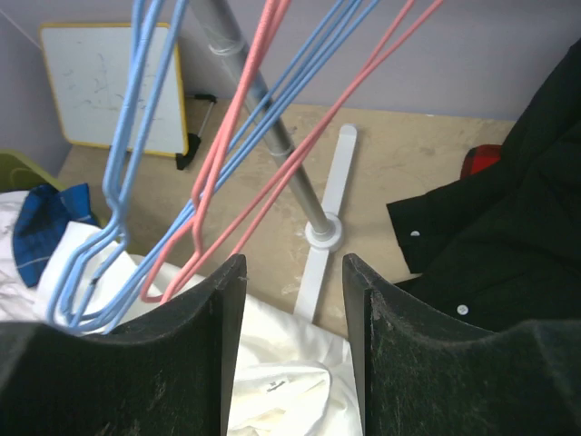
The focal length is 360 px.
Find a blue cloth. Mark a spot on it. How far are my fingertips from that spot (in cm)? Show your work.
Where the fingertips would meet: at (293, 260), depth: about 15.0 cm
Blue cloth: at (49, 209), depth: about 46.0 cm
Ahead = object depth - fingertip depth = 46.0 - 15.0 = 31.0 cm
Right of the fingertips: about -32.2 cm
Down from the fingertips: about -3.3 cm
Distance = sqrt(ahead^2 + right^2 + down^2) = sqrt(31.0^2 + (-32.2)^2 + (-3.3)^2) = 44.8 cm
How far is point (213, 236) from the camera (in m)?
0.594
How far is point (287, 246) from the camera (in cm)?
55.9
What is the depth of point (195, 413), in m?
0.076
